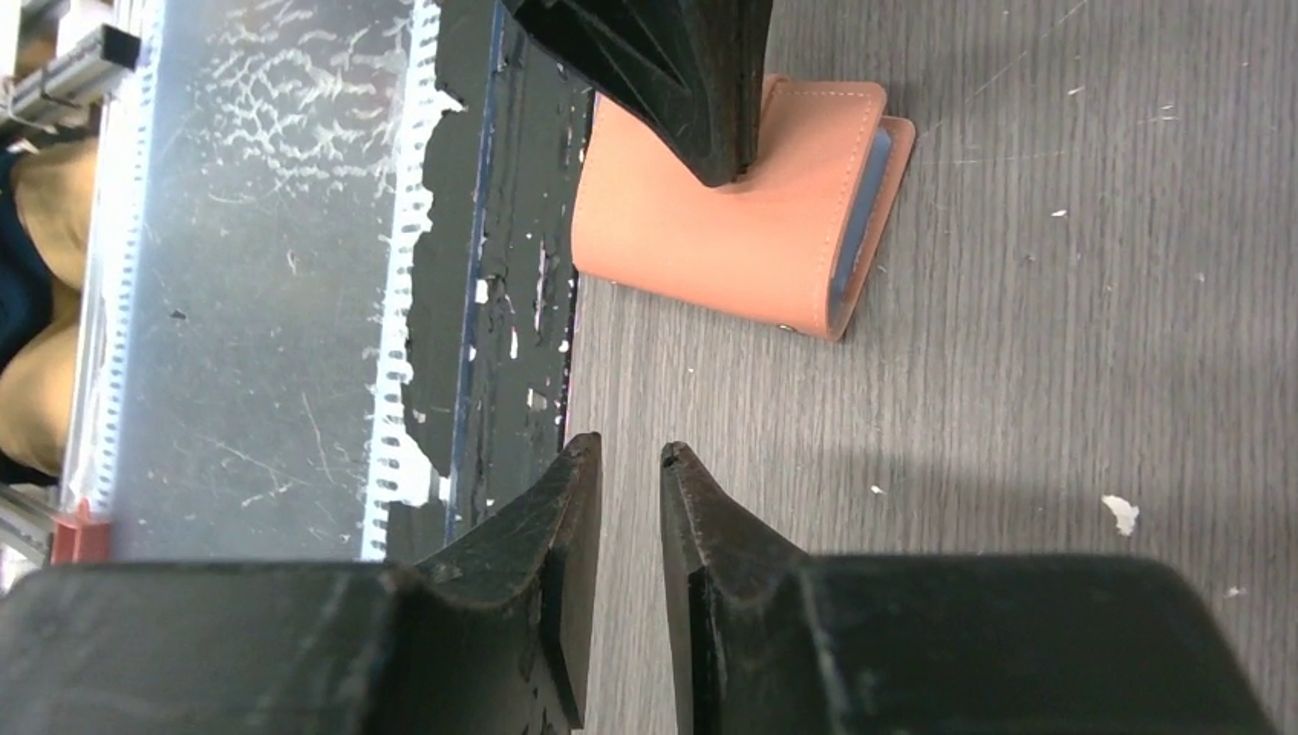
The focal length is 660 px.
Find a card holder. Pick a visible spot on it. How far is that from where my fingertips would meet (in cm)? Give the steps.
Where the fingertips would meet: at (627, 456), depth: about 14.9 cm
Card holder: at (755, 248), depth: about 20.7 cm
Ahead = object depth - fingertip depth = 20.7 - 14.9 = 5.8 cm
Right of the fingertips: about 3.9 cm
Down from the fingertips: about -5.8 cm
Total distance = sqrt(ahead^2 + right^2 + down^2) = sqrt(5.8^2 + 3.9^2 + (-5.8)^2) = 9.1 cm
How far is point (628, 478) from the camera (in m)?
0.258
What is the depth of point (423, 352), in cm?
32.5
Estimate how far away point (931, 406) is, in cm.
19.9
